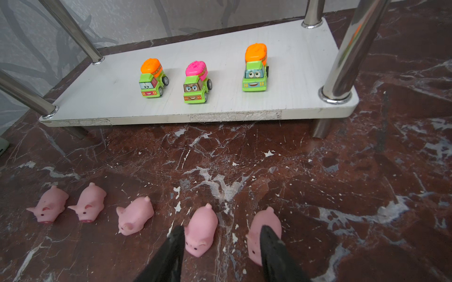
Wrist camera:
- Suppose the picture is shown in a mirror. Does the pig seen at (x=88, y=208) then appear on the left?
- No
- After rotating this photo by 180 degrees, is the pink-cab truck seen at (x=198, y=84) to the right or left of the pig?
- Left
